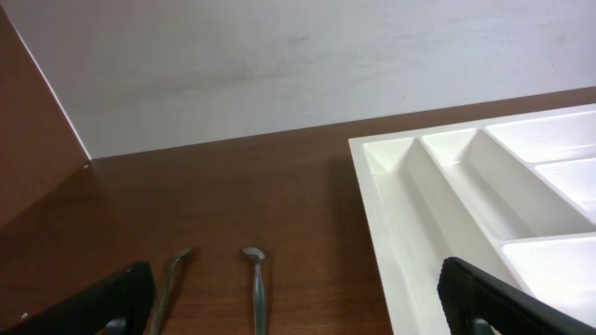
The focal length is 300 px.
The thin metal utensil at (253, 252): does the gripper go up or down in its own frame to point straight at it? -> Down.
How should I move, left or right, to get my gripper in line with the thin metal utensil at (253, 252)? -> Left.
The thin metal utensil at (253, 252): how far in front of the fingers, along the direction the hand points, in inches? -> 7.4 inches.
